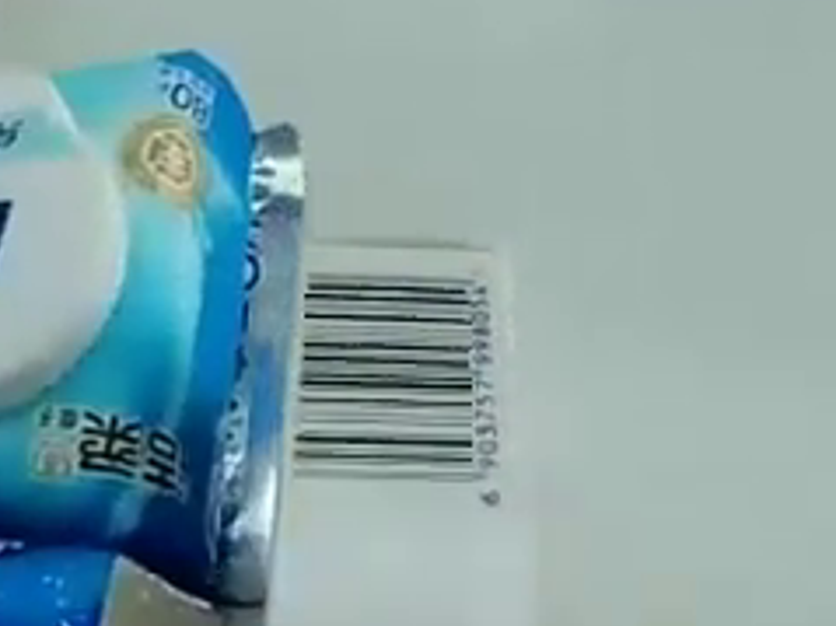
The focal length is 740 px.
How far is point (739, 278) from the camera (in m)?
0.163
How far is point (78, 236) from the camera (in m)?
0.117
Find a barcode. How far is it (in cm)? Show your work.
Location: (390, 375)
Edges: (299, 375), (487, 375)
Size in the image = 487 - 299 = 188 px
Actual size ≈ 2.3 cm
Distance from the camera = focal length × actual size / size in the image = 740 × 2.3 / 188 = 9.1 cm
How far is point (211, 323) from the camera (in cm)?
12.5
